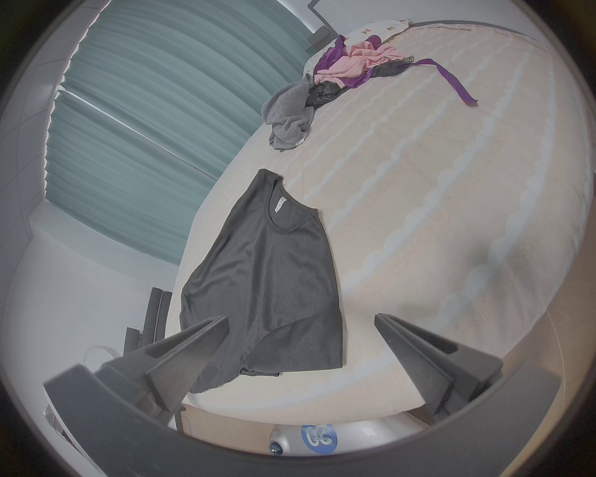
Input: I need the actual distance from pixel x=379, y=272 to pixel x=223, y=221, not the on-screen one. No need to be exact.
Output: 54 centimeters
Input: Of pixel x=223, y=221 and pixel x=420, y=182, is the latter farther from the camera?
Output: no
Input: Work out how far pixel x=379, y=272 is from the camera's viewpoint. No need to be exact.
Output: 14 centimeters
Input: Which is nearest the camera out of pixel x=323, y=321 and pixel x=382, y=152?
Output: pixel x=323, y=321
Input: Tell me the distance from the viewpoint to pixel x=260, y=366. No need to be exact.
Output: 16 centimeters
